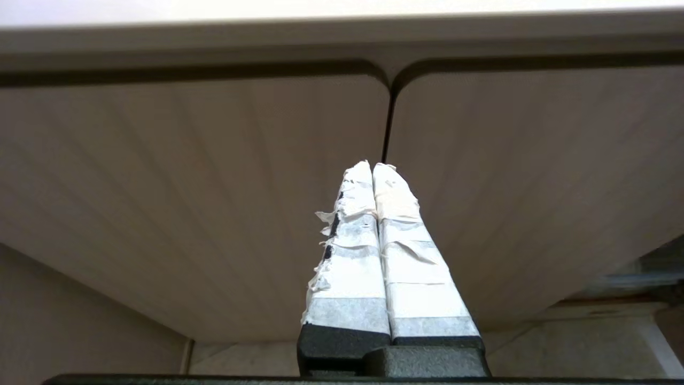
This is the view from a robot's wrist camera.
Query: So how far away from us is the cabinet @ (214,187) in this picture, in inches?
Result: 11.2 inches
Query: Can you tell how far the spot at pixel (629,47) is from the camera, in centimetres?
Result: 19.3 centimetres
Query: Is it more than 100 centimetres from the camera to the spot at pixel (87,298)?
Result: nope
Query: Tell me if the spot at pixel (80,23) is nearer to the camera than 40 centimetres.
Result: yep
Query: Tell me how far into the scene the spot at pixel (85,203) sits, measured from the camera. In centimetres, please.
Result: 29.7 centimetres
